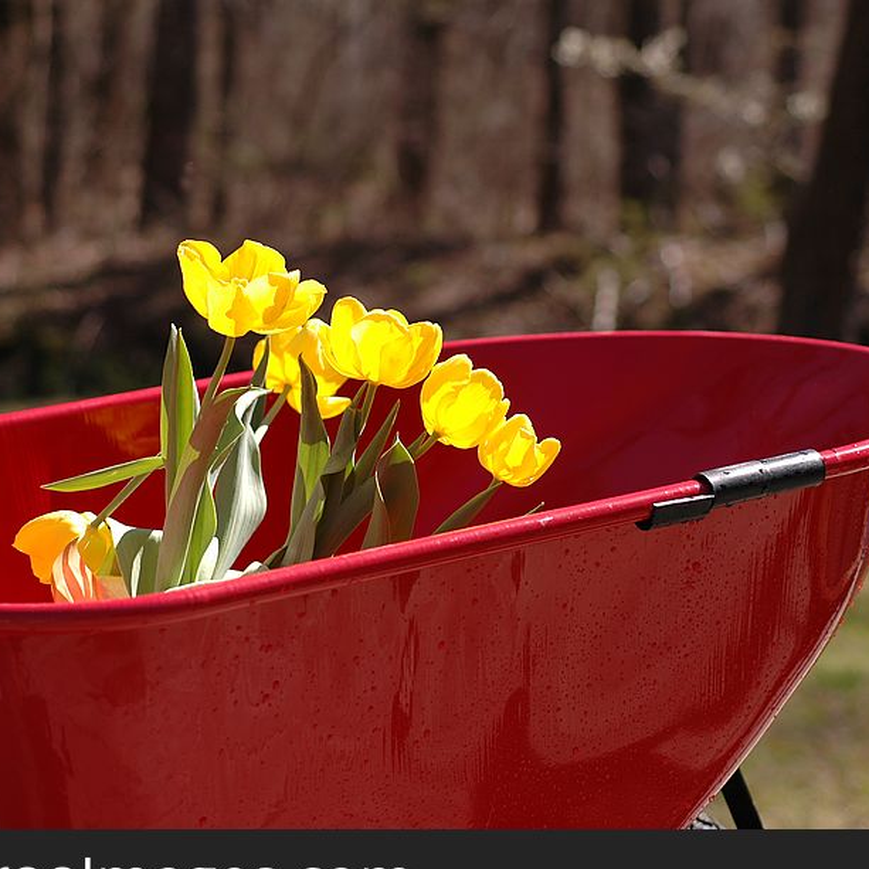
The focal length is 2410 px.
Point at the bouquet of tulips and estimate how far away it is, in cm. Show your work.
Position in the image: (244, 420)
Edge pixels: (14, 543), (469, 360)
Span in pixels = sqrt((469 - 14)^2 + (543 - 360)^2) = 490 px
Physical span: about 24.7 cm
Depth = focal length * physical span / span in pixels = 2410 * 24.7 / 490 = 121.5 cm
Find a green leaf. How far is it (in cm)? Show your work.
Position in the image: (194, 481)
Edge pixels: (159, 589), (233, 387)
Span in pixels = sqrt((233 - 159)^2 + (589 - 387)^2) = 215 px
Physical span: about 10.6 cm
Depth = focal length * physical span / span in pixels = 2410 * 10.6 / 215 = 118.8 cm
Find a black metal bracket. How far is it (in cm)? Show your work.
Position in the image: (740, 486)
Edge pixels: (635, 523), (824, 460)
Span in pixels = sqrt((824 - 635)^2 + (523 - 460)^2) = 199 px
Physical span: about 9.4 cm
Depth = focal length * physical span / span in pixels = 2410 * 9.4 / 199 = 113.8 cm
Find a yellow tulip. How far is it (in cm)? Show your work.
Position in the image: (245, 288)
Edge pixels: (180, 270), (318, 308)
Span in pixels = sqrt((318 - 180)^2 + (308 - 270)^2) = 143 px
Physical span: about 6.9 cm
Depth = focal length * physical span / span in pixels = 2410 * 6.9 / 143 = 116.3 cm
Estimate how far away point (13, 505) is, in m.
1.369
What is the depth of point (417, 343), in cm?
116.3
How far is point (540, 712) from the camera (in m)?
1.142
